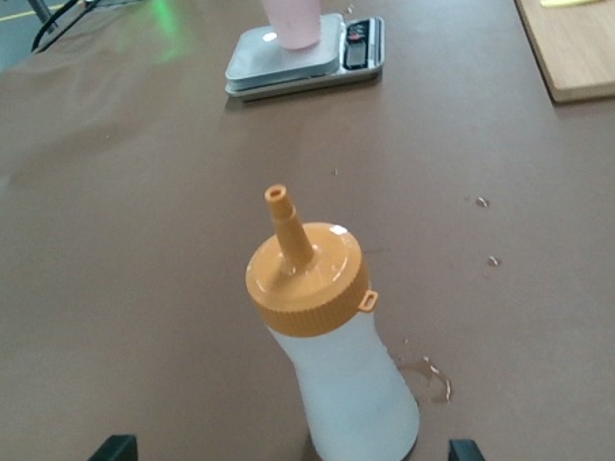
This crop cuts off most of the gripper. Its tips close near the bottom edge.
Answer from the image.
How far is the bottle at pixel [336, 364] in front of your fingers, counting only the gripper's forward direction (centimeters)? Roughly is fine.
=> 8 cm
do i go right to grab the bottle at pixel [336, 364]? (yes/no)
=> yes
